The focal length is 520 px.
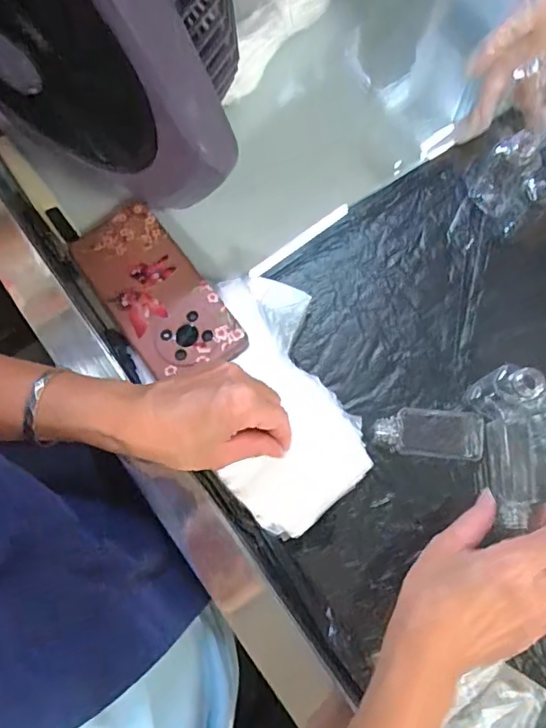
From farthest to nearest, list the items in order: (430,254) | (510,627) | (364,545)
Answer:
1. (430,254)
2. (364,545)
3. (510,627)

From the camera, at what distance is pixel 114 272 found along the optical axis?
43.0 centimetres

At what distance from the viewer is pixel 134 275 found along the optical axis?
1.395ft

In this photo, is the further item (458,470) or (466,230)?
(466,230)

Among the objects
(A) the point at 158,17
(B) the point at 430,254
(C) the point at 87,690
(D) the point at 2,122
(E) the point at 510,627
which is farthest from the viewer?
(D) the point at 2,122

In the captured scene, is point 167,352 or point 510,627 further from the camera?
point 167,352

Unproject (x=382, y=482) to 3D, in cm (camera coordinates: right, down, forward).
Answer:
(8.5, 9.3, 39.6)

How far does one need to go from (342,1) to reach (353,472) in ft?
1.53

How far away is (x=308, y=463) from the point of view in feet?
1.28

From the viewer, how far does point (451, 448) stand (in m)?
0.40

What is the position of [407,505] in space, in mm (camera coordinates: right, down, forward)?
(104, 110, 394)

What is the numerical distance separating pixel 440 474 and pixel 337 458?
8.1cm

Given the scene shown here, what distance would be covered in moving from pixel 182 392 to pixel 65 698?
0.17 meters

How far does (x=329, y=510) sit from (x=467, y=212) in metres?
0.28

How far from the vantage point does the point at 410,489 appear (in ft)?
1.30

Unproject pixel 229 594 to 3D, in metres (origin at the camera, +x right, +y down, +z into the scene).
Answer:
(-0.047, 0.251, 0.550)

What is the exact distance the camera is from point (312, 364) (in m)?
0.43

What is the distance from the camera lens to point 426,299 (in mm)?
434

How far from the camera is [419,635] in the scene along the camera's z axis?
280mm

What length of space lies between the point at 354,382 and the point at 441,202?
0.582 feet

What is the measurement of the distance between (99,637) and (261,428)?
0.15 m

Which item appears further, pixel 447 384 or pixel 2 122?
pixel 2 122

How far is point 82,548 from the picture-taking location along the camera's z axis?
26.6 centimetres
